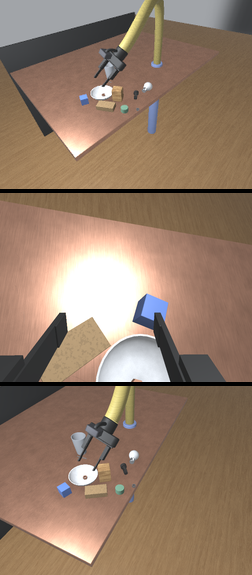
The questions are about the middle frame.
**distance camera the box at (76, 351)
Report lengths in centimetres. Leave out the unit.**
25.9

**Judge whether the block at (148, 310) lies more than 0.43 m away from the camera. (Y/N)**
N

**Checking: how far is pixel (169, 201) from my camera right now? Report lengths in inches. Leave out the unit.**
73.5

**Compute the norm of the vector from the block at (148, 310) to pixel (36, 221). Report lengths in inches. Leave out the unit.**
10.9

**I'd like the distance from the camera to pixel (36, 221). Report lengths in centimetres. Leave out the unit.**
35.8

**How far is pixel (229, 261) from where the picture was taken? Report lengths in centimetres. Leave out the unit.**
49.0

